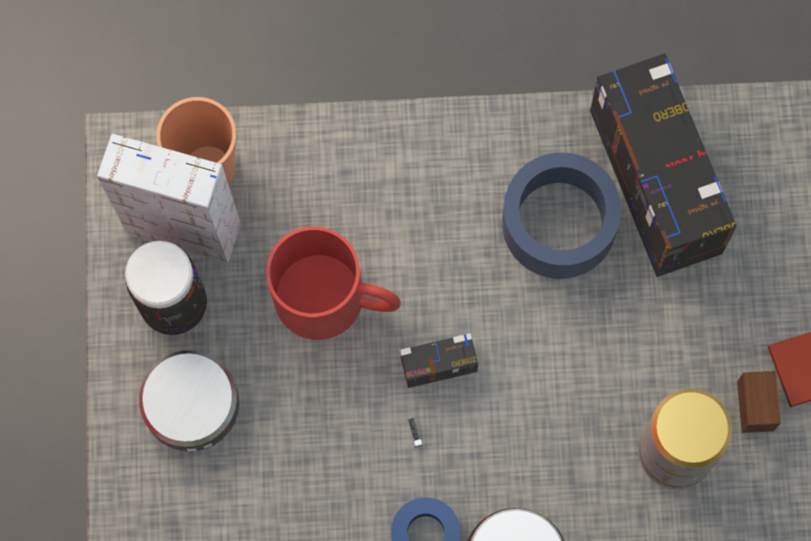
Q1. I'm wondering how far the can at x=188, y=401 is from the surface at x=590, y=84. Answer in meters. No need to be exact. Tell me briefly.
A1. Best guess: 1.0 m.

Q2. Checking: how far is the surface at x=550, y=266 from the jar at x=166, y=287, in meters? No need to be exact. Tell me briefly.
A2. Close to 0.3 m.

Q3. Is the box at x=439, y=360 nearer than 4 m to the camera or not?
A3. Yes.

Q4. Estimate how far from the lens the surface at x=106, y=129 is. Answer in meters. No need to be exact. Answer in a sentence.
A4. The camera is 1.9 m from the surface at x=106, y=129.

Q5. For this image, determine the depth of the surface at x=351, y=290. Answer in meters. No need to be exact. Answer in a sentence.
A5. The surface at x=351, y=290 sits about 1.9 m away.

Q6. From this vantage point, how far off is the can at x=188, y=401, in meters? No need to be exact. Tell me briefly.
A6. Estimated at 1.8 m.

Q7. What is the distance between the box at x=439, y=360 and the surface at x=351, y=290, measured point to point, in meters? No need to be exact. Tell me briefly.
A7. About 0.1 m, straight-line.

